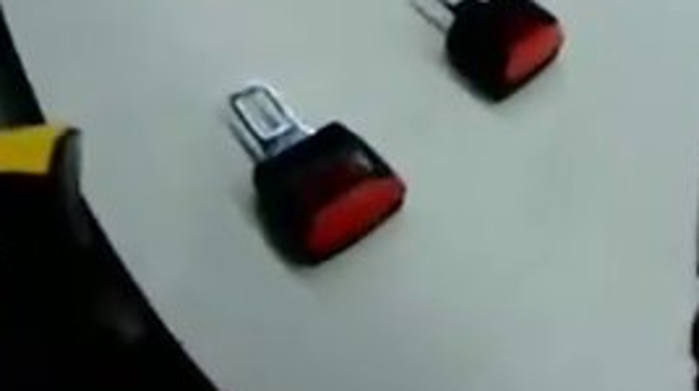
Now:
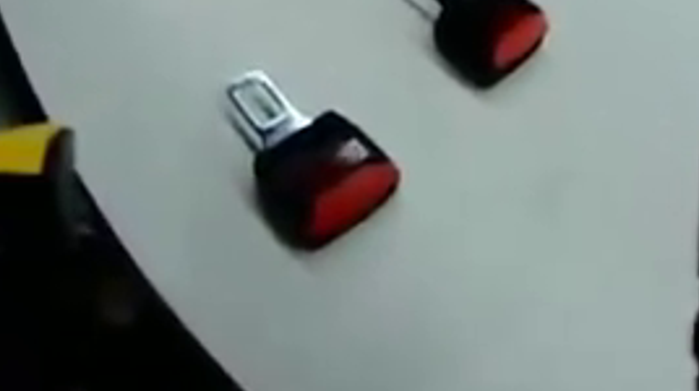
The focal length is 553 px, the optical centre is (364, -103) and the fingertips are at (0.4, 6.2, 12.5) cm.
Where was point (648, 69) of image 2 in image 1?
[664, 79]
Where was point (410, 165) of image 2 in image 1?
[416, 179]
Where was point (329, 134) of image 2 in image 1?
[334, 146]
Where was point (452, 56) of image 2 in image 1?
[464, 67]
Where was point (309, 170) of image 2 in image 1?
[311, 183]
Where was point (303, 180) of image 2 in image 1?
[305, 193]
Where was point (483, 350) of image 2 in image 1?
[488, 370]
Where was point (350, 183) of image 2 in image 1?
[354, 197]
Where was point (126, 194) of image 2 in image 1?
[125, 207]
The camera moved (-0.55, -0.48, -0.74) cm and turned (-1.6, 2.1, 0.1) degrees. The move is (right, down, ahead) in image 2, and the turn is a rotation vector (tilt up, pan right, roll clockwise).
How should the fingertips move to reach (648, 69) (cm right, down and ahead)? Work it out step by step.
Same point in image 1: (664, 79)
Lens distortion: too large to triangulate
Depth by eye ~ 28.9 cm
Right of the camera ~ 17.0 cm
Down from the camera ~ 10.3 cm
From the fingertips = (right, down, depth) - fingertips = (17.0, 10.3, 28.9) - (0.4, 6.2, 12.5) = (16.6, 4.1, 16.4) cm
Would the fingertips close on that exact spot? no
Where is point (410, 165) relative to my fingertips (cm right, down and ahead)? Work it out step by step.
Same point in image 1: (416, 179)
Lens distortion: too large to triangulate
Depth by eye ~ 23.7 cm
Right of the camera ~ 2.2 cm
Down from the camera ~ 12.6 cm
From the fingertips = (right, down, depth) - fingertips = (2.2, 12.6, 23.7) - (0.4, 6.2, 12.5) = (1.8, 6.4, 11.2) cm
Would the fingertips close on that exact spot? no
